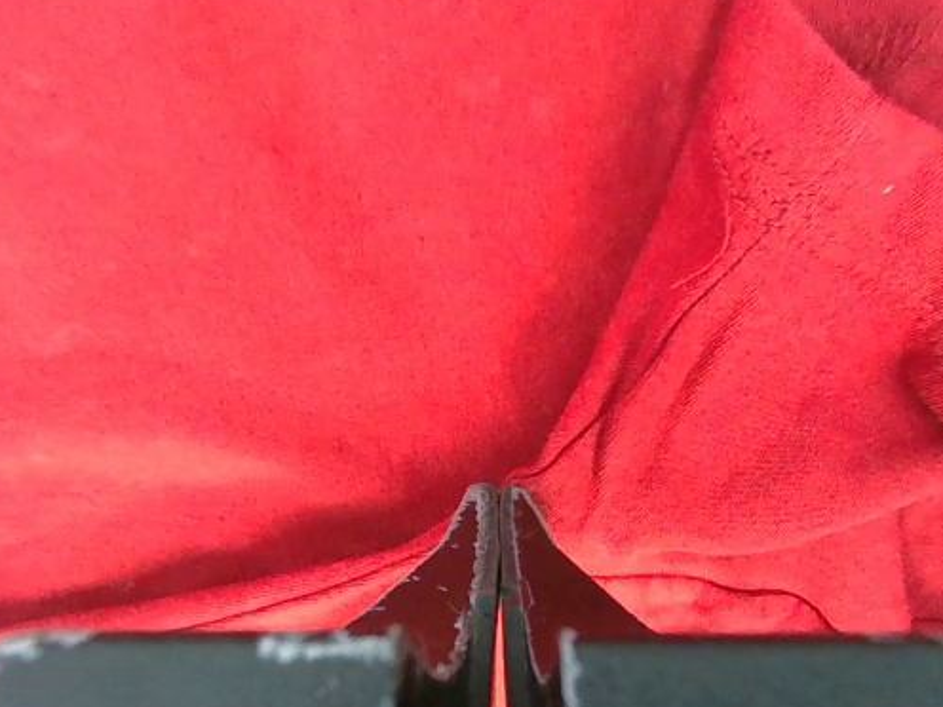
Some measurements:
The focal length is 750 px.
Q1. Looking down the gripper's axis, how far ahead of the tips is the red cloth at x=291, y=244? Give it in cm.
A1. 4.9 cm or so.

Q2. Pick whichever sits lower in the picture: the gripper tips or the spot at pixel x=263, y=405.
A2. The gripper tips are lower in the picture.

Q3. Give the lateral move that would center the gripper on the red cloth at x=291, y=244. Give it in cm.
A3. 4.5 cm to the left, roughly.

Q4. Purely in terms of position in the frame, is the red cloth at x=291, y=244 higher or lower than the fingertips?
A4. The red cloth at x=291, y=244 is higher in the frame.

